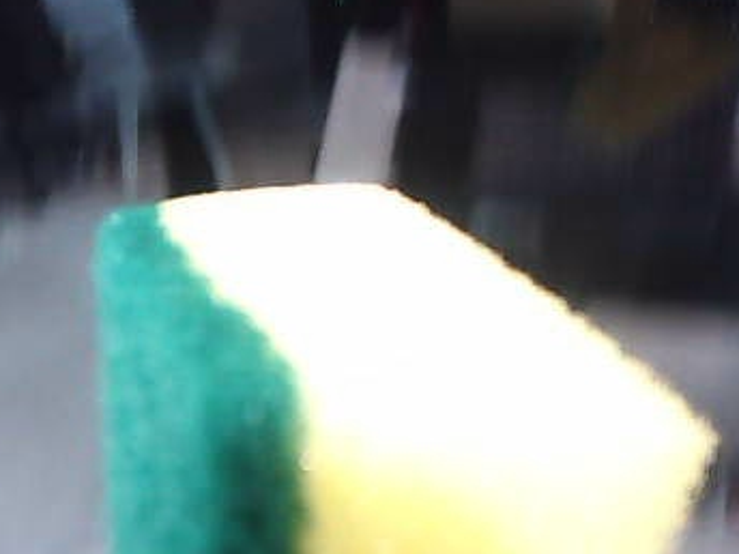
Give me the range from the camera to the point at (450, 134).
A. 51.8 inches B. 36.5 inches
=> A.
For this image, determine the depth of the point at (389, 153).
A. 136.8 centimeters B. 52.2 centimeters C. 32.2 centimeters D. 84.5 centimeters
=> A.
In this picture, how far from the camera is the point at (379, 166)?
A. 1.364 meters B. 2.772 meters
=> A.
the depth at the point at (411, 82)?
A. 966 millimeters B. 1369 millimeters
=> B.
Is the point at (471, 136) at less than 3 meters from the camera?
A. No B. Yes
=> B.
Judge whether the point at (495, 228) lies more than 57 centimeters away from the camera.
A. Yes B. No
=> A.
